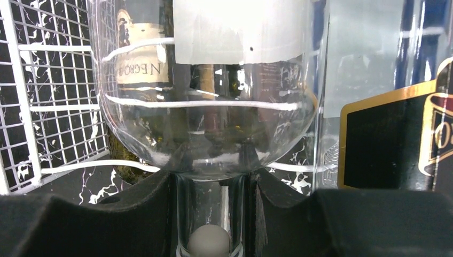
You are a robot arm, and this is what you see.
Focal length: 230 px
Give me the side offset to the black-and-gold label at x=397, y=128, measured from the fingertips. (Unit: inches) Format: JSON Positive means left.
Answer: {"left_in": -2.7}
